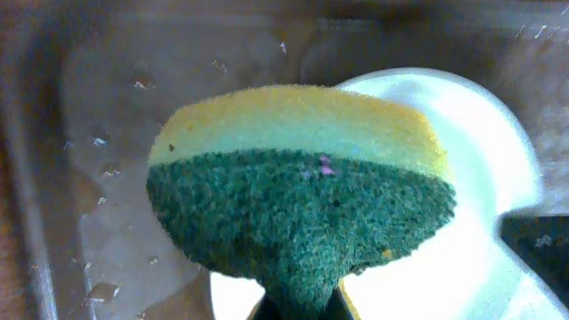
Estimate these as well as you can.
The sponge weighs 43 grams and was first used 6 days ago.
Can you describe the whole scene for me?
A sponge with a dark green side and a yellow side is held close to the camera. Behind it is a round white dish on a dark, shiny surface dotted with drops of water. The background is blurry, and a dark shape juts in at the right edge.
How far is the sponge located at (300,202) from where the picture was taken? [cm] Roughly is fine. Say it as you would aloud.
seven centimetres
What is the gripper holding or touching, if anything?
A green and yellow sponge.
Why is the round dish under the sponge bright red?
The round dish isn't red; it's white.
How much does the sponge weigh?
The sponge weighs 43 grams.
